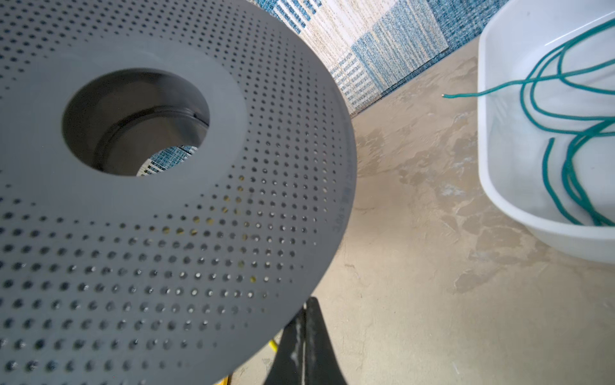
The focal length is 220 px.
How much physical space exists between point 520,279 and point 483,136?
0.103m

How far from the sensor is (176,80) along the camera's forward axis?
0.343 feet

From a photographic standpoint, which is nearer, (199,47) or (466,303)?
(199,47)

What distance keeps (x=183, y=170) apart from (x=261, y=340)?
6.4 centimetres

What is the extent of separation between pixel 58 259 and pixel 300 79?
119 mm

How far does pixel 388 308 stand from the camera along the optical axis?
22.1 centimetres

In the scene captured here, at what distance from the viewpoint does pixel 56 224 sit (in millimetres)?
67

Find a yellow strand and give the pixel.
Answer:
(273, 345)

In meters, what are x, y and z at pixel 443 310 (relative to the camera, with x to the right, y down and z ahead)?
(0.120, 0.097, 0.186)

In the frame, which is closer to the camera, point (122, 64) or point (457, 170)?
point (122, 64)

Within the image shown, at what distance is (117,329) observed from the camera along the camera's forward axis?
0.061 metres

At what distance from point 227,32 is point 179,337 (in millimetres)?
136

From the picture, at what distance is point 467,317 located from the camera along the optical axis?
0.172m

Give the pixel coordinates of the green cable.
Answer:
(565, 166)

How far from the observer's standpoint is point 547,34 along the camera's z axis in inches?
8.63

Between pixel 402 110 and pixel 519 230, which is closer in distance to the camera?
pixel 519 230

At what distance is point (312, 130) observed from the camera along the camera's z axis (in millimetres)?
108

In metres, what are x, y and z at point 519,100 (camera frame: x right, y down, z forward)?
(0.217, -0.085, 0.218)

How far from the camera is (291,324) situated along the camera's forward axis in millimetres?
76
